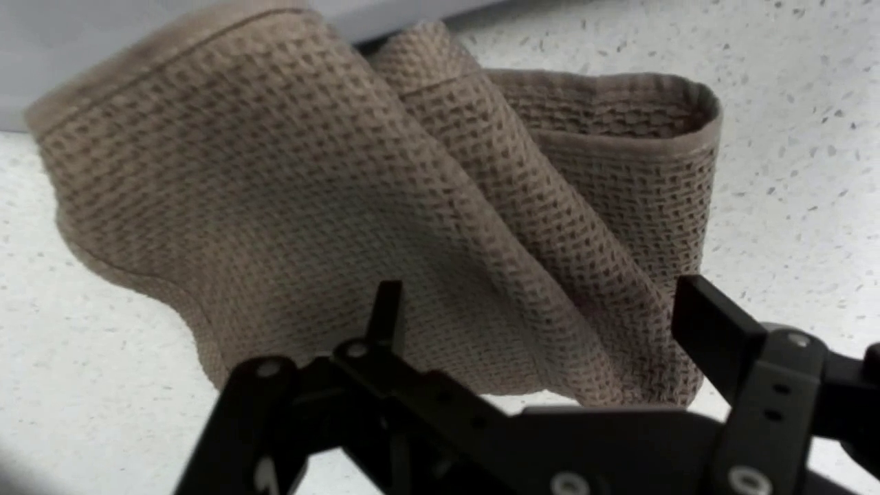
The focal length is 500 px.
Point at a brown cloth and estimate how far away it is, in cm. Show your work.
Pixel: (282, 170)
Edges: (52, 182), (706, 216)
Size in pixels = sqrt((706 - 52)**2 + (216 - 182)**2) = 655 px
True size ~ 19.7 cm
Depth = focal length * true size / size in pixels = 500 * 19.7 / 655 = 15.0 cm
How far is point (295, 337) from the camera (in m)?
0.187
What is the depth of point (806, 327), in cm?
22.0
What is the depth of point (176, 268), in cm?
17.6
